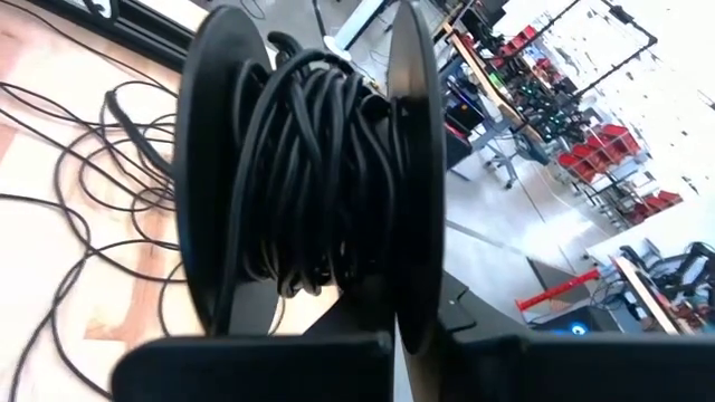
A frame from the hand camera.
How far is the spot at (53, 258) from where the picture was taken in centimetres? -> 24
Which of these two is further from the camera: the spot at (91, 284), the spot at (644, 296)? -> spot at (644, 296)
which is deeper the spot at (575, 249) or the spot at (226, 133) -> spot at (575, 249)
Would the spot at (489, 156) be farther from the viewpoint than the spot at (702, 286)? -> yes
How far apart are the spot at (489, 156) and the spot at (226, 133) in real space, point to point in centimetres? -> 427
